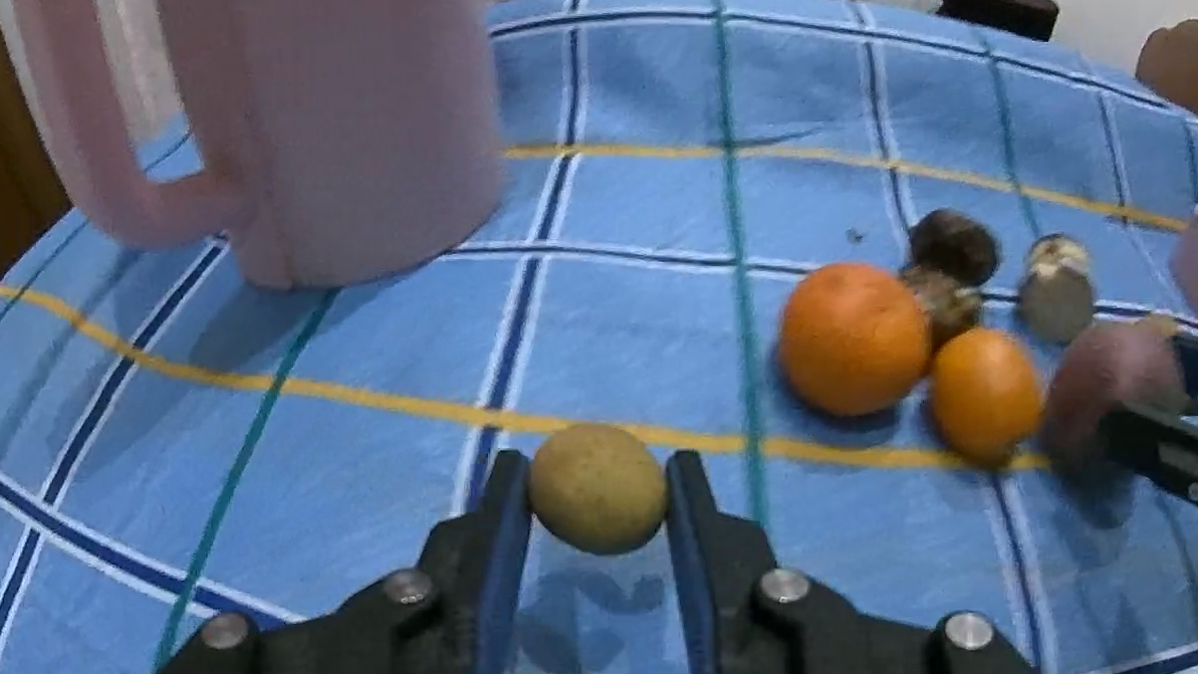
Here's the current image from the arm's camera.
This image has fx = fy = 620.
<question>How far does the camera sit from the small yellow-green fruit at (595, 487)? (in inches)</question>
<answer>Measured from the camera, the small yellow-green fruit at (595, 487) is 4 in away.</answer>
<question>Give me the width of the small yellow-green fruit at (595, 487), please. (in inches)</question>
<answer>The physical width of the small yellow-green fruit at (595, 487) comes out to 1 in.</answer>
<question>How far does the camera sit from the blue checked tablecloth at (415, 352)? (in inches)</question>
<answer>Relative to the camera, the blue checked tablecloth at (415, 352) sits at a depth of 8 in.</answer>
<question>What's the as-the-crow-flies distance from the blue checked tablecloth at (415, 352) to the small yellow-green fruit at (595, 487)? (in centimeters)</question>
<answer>A straight line from the blue checked tablecloth at (415, 352) to the small yellow-green fruit at (595, 487) would be 11 cm long.</answer>
